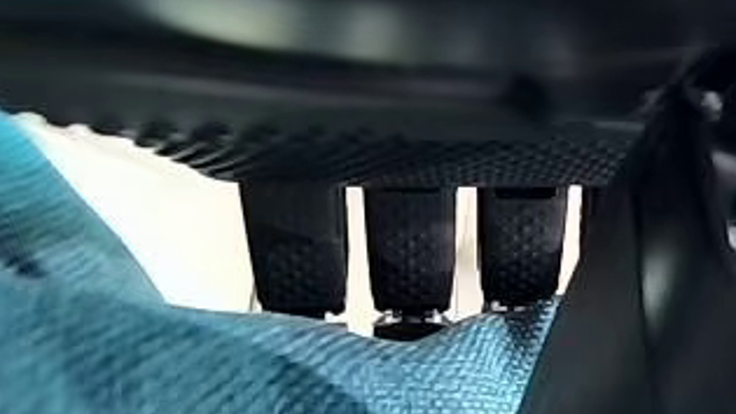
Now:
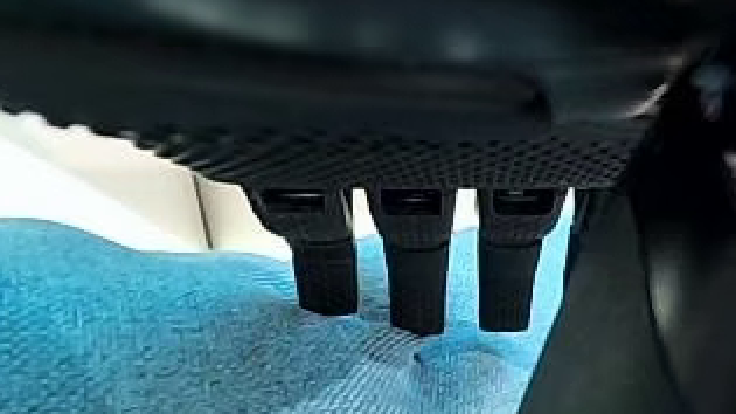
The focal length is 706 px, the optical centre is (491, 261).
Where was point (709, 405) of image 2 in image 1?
on the gripper
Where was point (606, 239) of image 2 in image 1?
on the gripper
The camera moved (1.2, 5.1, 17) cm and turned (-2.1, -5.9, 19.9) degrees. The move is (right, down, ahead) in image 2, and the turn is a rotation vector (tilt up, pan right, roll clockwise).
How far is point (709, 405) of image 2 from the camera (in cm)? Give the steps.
In image 1: it moves with the camera, so can't triangulate
Estimated depth ~ 6.8 cm
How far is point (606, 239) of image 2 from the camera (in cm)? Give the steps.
In image 1: it moves with the camera, so can't triangulate
Estimated depth ~ 7.6 cm
